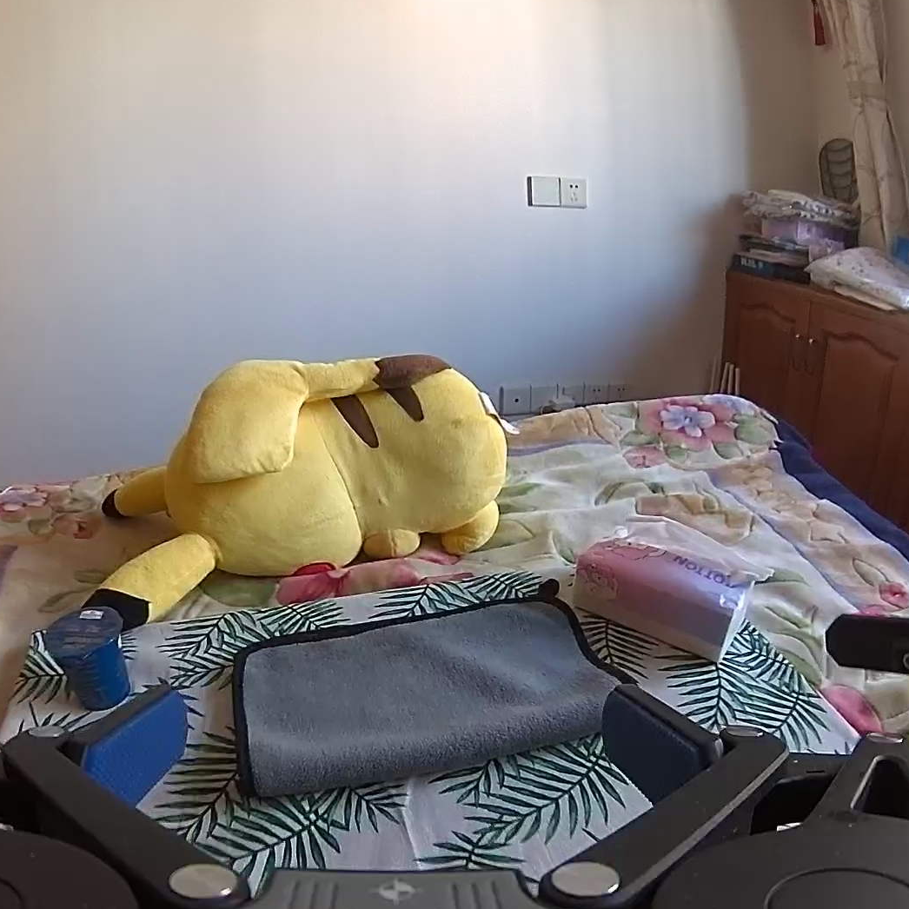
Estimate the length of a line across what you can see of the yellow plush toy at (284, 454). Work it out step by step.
Actual size: about 23.0 cm
Edge pixels: (264, 360), (311, 573)
Apparent size = sqrt((311 - 264)^2 + (573 - 360)^2) = 218 px
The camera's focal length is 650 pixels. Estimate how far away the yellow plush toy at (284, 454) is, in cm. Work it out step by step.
Depth = focal length * actual size / apparent size = 650 * 23.0 / 218 = 68.6 cm
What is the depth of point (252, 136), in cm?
130.1
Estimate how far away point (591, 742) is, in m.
0.431
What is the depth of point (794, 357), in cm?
144.5
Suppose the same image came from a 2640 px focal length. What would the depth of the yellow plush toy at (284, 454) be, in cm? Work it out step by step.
Depth = focal length * actual size / apparent size = 2640 * 23.0 / 218 = 278.5 cm
